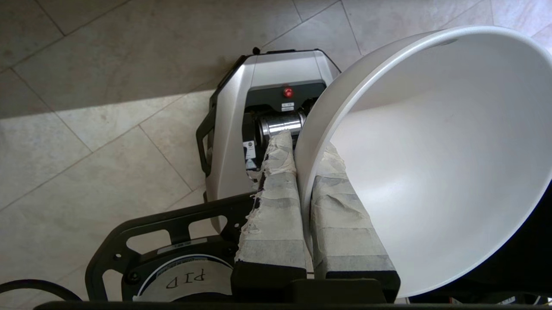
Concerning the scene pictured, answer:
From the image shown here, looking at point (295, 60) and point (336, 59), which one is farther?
point (336, 59)

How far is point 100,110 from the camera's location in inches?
38.02

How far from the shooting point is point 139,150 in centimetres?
104.6

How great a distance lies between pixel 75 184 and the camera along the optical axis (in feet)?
3.35

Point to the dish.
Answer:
(431, 150)

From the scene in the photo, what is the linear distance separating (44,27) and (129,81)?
263 millimetres

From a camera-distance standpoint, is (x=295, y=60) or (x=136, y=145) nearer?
(x=295, y=60)

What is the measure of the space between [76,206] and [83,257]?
0.23 meters

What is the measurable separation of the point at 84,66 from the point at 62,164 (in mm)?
354

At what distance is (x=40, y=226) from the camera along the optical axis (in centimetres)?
103.1

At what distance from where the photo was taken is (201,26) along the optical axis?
3.181ft

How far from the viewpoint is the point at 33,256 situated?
3.482 ft

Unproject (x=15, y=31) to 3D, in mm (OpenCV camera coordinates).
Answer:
(-764, -374, 830)

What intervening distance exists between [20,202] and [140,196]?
1.271ft

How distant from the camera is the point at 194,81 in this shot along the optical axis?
1024 millimetres

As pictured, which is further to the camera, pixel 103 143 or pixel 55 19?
pixel 103 143

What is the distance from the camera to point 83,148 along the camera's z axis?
98.8 centimetres

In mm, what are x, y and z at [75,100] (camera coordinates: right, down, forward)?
(-665, -193, 932)
